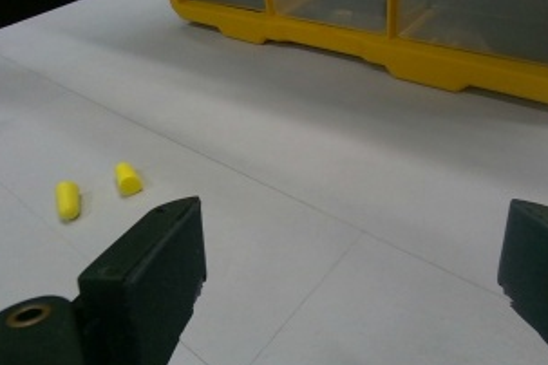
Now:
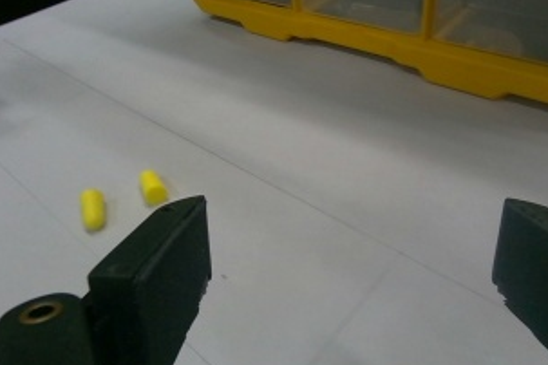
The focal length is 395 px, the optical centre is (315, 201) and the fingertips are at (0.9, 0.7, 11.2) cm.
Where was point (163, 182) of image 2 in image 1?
[138, 174]
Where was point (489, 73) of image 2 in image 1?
[451, 67]
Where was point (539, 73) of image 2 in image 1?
[496, 65]
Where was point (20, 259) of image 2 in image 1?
out of view
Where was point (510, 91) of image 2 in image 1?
[472, 83]
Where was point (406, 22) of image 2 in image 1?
[373, 22]
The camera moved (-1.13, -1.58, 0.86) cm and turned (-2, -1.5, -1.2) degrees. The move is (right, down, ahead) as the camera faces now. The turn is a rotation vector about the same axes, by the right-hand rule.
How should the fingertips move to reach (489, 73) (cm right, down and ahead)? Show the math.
Same point in image 1: (451, 67)
Lens distortion: small
Without the rotation = (451, 67) rotated by (2, 1.5, 1.2) degrees = (467, 53)
Shift in x = 467 - 489 = -22 px
Pixels from centre = 467 - 315 = 152 px
Depth = (focal length * move right - pixels from centre * move ahead) / shift = (395 * (-1.13) - 152 * 0.86) / (-22) = (-446.35 - 130.72) / (-22) = -577.07 / (-22) = 26.2 cm
Right of the camera = (x - centre x) * depth / focal length = (489 - 315) * 26.2 / 395 = 11.5 cm
Down from the camera = (y - centre y) * depth / focal length = (73 - 201) * 26.2 / 395 = -8.5 cm
From the fingertips = (right, down, depth) - fingertips = (11.5, -8.5, 26.2) - (0.9, 0.7, 11.2) = (10.6, -9.2, 15.0) cm
Between the fingers? no
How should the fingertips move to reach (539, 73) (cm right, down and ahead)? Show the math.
Same point in image 1: (496, 65)
Lens distortion: small
Without the rotation = (496, 65) rotated by (2, 1.5, 1.2) degrees = (514, 52)
Shift in x = 514 - 539 = -25 px
Pixels from centre = 514 - 315 = 199 px
Depth = (focal length * move right - pixels from centre * move ahead) / shift = (395 * (-1.13) - 199 * 0.86) / (-25) = (-446.35 - 171.14) / (-25) = -617.49 / (-25) = 24.7 cm
Right of the camera ~ 14.2 cm
Down from the camera ~ -8.1 cm
From the fingertips = (right, down, depth) - fingertips = (14.2, -8.1, 24.7) - (0.9, 0.7, 11.2) = (13.3, -8.8, 13.5) cm
Between the fingers? no
